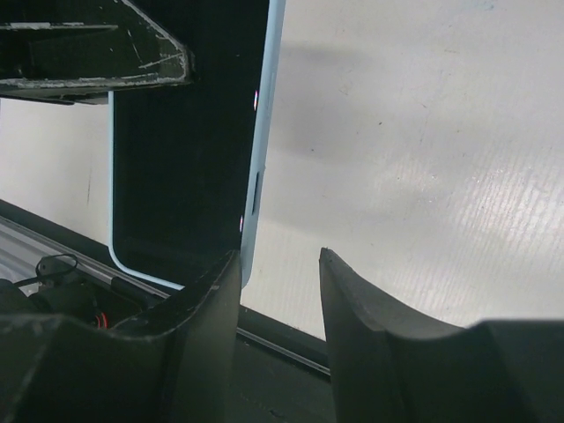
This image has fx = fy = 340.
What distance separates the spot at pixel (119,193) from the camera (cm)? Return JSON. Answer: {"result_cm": 16.4}
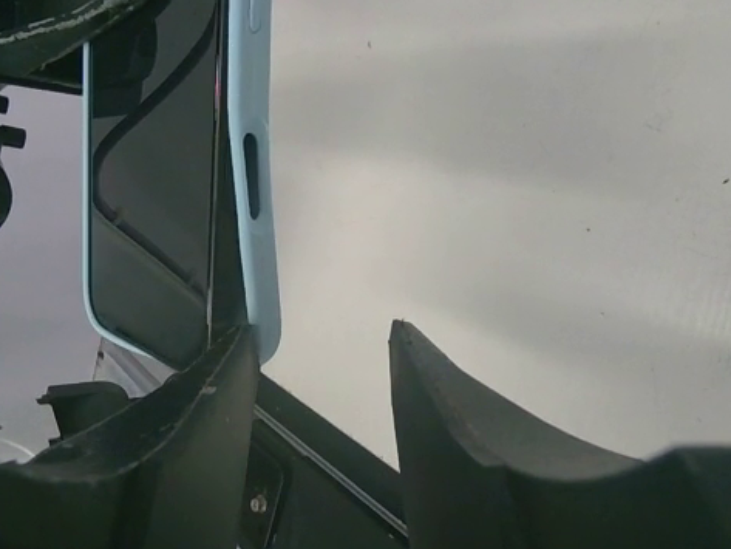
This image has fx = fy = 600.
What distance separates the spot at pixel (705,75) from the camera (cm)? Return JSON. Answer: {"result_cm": 27.6}
